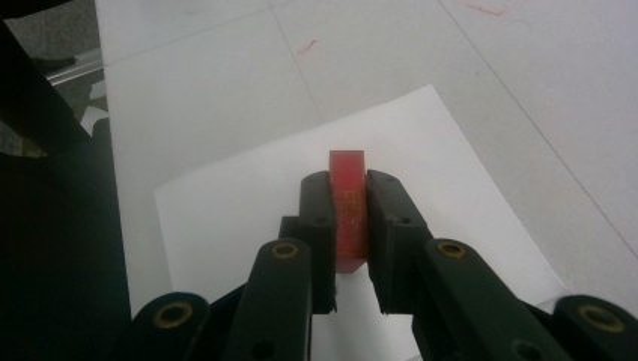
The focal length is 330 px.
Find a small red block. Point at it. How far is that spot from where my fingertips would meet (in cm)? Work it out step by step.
Where the fingertips would meet: at (344, 199), depth: about 11.2 cm
Small red block: at (348, 206), depth: about 9.6 cm
Ahead = object depth - fingertip depth = 9.6 - 11.2 = -1.6 cm
Right of the fingertips: about 0.0 cm
Down from the fingertips: about 0.1 cm
Straight-line distance = sqrt(ahead^2 + right^2 + down^2) = sqrt((-1.6)^2 + 0.0^2 + 0.1^2) = 1.6 cm
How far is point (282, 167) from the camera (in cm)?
15.6
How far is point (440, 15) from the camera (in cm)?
18.5
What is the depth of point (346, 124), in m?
0.16
